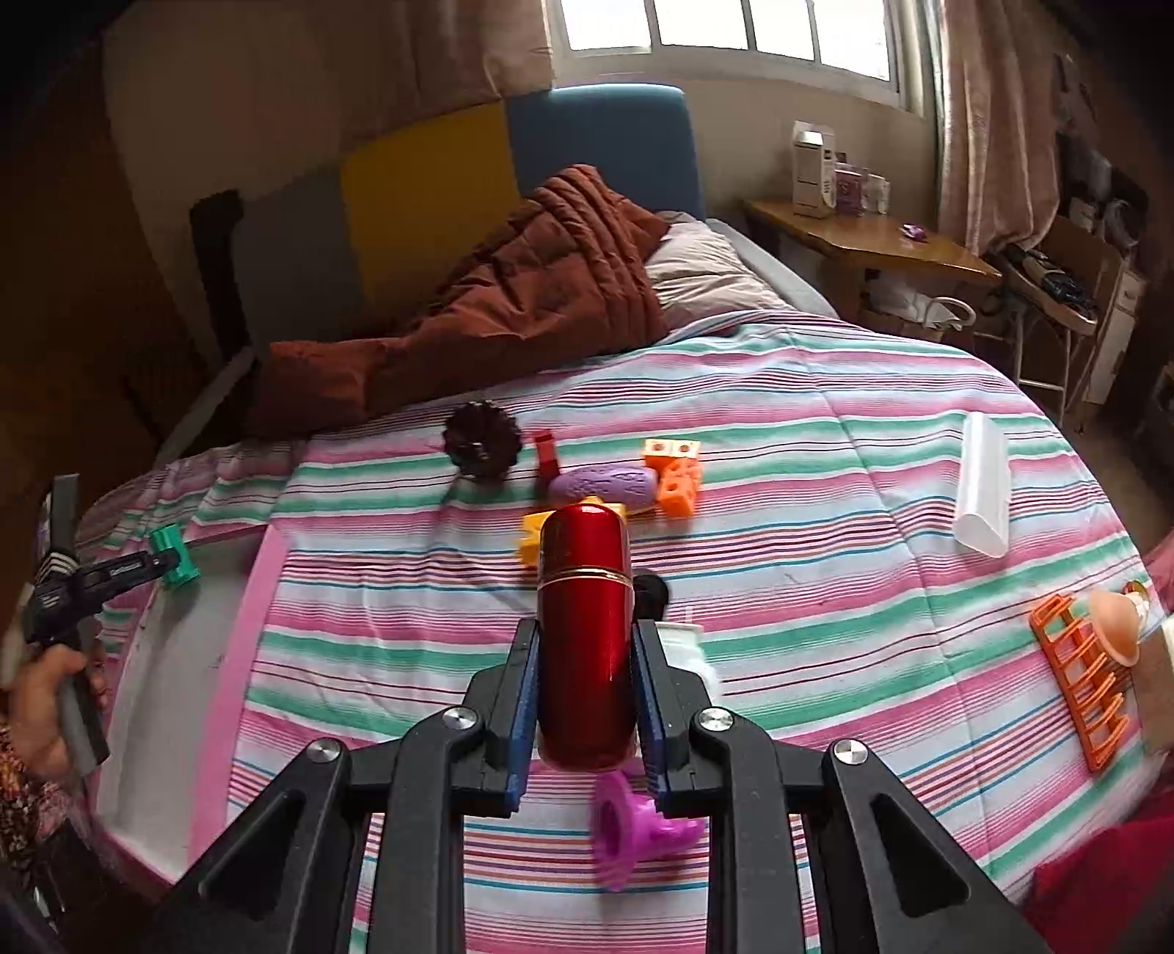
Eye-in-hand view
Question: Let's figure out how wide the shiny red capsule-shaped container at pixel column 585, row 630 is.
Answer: About 2.3 cm, judging by the image.

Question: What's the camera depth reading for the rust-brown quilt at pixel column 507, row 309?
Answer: About 43.6 cm.

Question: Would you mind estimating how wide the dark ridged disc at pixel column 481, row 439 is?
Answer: 6.4 cm

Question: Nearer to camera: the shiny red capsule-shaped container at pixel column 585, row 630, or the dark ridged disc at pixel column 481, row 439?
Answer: Pretty sure it's the shiny red capsule-shaped container.

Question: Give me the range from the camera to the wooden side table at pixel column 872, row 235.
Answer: I'd estimate 69.4 cm.

